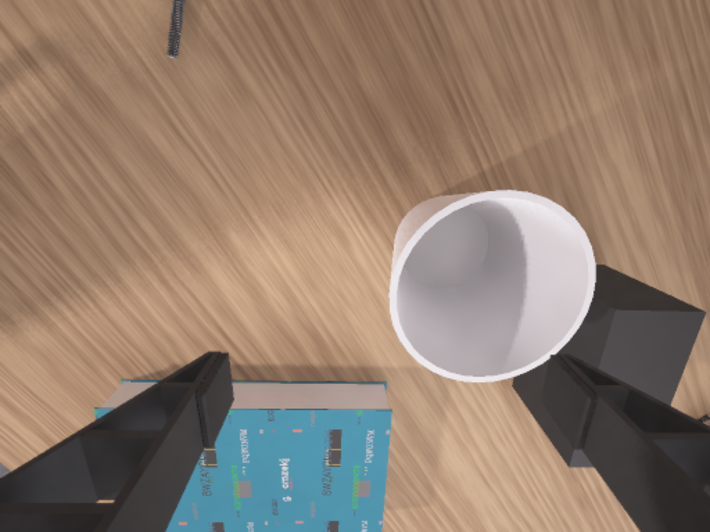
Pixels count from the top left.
What is the Euclidean distance between the block near (621, 347) and the point at (221, 518)?
Answer:
27.4 centimeters or so.
Camera-to-cup near (488, 283) range?
Answer:
21.5 centimeters.
Which of these two is further from the camera: the book near (289, 459), the block near (621, 347)?
Answer:
The book sits farther back.
